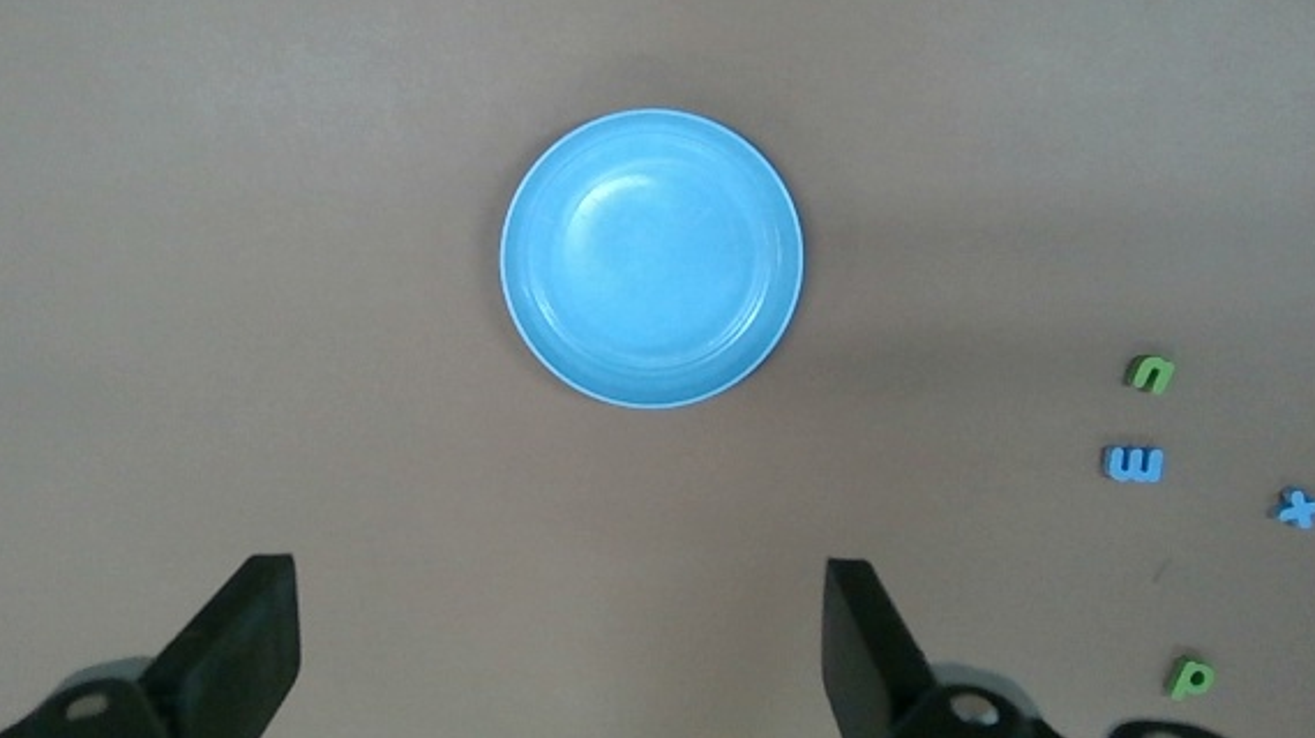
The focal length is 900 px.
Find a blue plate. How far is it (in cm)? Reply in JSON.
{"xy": [651, 241], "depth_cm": 61.0}
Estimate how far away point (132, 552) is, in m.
0.653
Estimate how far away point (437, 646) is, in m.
0.661
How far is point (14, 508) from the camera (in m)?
0.648
